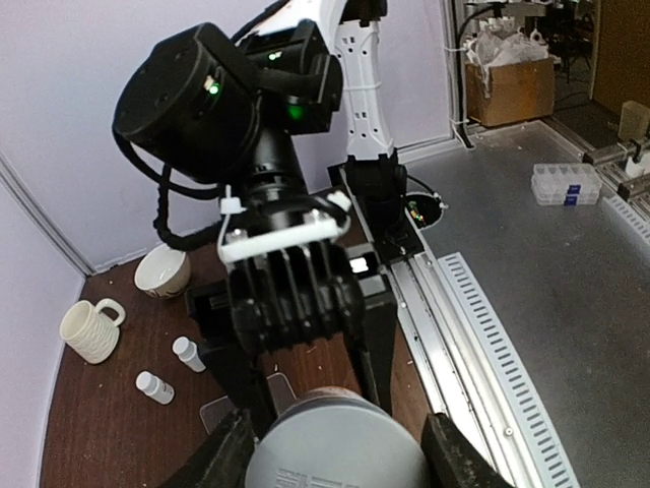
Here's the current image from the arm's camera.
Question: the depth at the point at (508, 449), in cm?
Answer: About 30.8 centimetres.

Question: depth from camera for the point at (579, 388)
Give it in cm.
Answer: About 32.4 centimetres.

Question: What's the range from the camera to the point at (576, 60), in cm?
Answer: About 274.8 centimetres.

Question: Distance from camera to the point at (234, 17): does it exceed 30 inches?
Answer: No.

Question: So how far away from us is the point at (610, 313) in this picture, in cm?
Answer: About 37.0 centimetres.

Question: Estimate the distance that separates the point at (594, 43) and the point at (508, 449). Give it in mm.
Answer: About 3140 millimetres.

